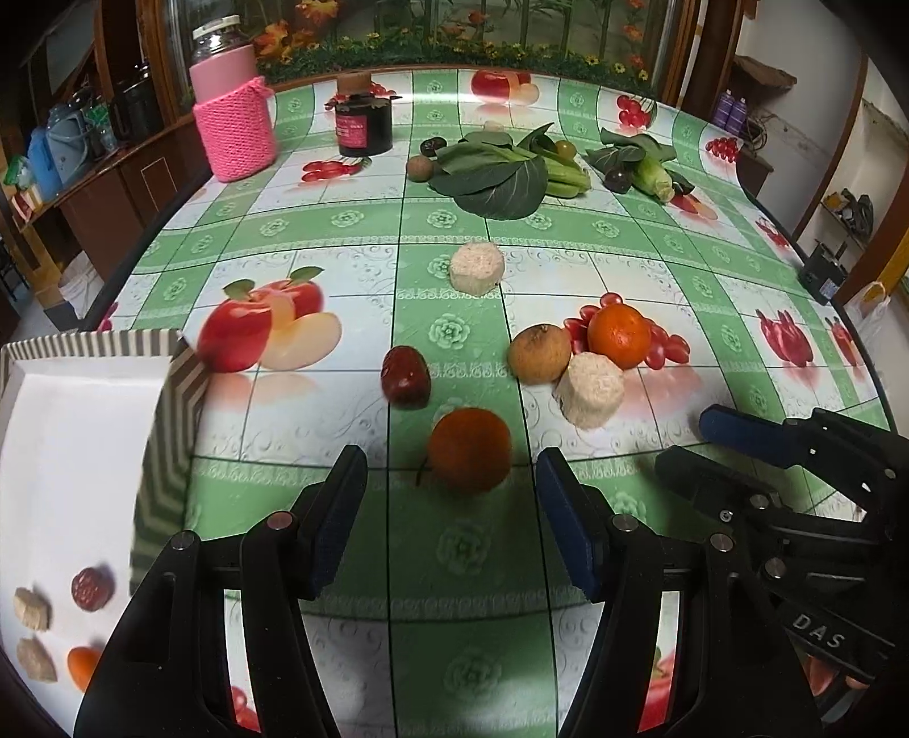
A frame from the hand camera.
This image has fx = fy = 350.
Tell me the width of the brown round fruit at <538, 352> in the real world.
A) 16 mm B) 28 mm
B
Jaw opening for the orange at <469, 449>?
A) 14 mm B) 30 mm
B
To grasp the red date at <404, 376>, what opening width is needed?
21 mm
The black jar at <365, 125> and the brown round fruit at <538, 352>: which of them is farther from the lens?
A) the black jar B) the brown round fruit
A
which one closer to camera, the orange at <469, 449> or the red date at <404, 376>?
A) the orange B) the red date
A
